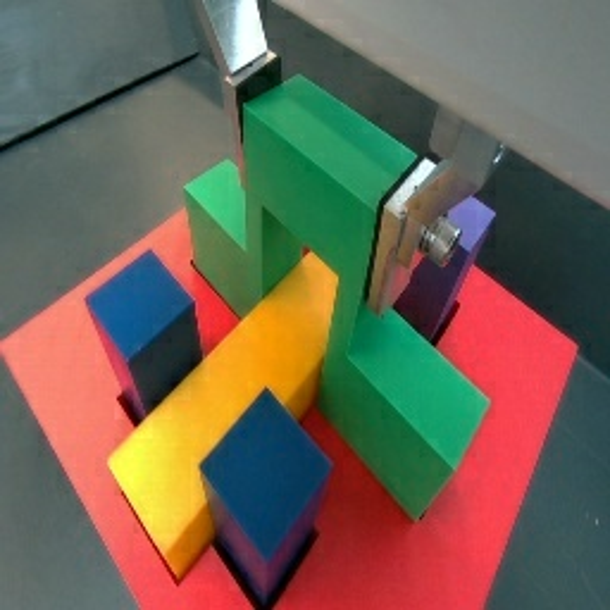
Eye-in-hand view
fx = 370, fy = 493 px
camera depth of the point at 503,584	8.1 in.
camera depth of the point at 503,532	6.5 in.
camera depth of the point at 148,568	5.8 in.
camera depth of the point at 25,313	10.3 in.
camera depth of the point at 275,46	15.0 in.
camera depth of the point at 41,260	11.3 in.
